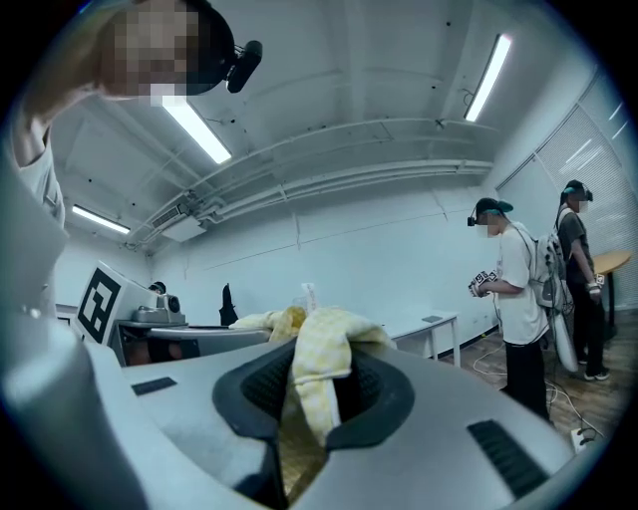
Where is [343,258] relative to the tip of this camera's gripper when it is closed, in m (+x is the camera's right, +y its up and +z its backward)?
(0.325, 0.051, -1.925)

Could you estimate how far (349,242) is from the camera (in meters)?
2.07

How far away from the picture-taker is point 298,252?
214.9 centimetres

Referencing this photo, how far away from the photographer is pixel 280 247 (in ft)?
7.26

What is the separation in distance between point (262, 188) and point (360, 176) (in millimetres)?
1680

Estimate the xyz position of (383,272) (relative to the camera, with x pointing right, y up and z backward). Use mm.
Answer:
(840, -187, -1909)

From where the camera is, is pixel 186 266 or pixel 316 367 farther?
pixel 186 266

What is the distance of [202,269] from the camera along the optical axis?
7.738 feet

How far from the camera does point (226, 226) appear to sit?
8.169 ft

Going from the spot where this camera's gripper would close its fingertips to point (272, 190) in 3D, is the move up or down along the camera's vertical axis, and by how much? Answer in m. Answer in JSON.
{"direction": "up", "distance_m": 0.921}

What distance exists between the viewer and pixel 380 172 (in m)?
1.77

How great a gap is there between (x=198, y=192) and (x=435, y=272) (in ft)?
12.91

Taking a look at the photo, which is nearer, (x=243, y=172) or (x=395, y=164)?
(x=395, y=164)

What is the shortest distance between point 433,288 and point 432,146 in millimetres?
2503

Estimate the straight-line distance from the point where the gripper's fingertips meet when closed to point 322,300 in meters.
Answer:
1.90

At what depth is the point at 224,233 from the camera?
2459 mm

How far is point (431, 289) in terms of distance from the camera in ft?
5.74

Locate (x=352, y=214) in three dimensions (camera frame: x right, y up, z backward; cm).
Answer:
(48.2, 65.4, -216.9)

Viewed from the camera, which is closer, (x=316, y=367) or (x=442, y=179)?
(x=316, y=367)

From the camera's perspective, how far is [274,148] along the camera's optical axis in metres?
1.99

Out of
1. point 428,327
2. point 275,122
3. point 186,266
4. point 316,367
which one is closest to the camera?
point 316,367

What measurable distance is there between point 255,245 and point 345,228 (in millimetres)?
1421

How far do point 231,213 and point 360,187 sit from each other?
2.05 meters

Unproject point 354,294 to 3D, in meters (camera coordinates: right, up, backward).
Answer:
(0.446, -0.468, -1.900)

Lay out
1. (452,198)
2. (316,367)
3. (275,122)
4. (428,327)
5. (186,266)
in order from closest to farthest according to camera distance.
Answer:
(316,367) < (428,327) < (275,122) < (452,198) < (186,266)

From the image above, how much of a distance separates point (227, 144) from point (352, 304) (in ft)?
9.29

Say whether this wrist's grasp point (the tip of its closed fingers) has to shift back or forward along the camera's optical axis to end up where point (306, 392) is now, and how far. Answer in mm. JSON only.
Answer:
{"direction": "back", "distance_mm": 29}
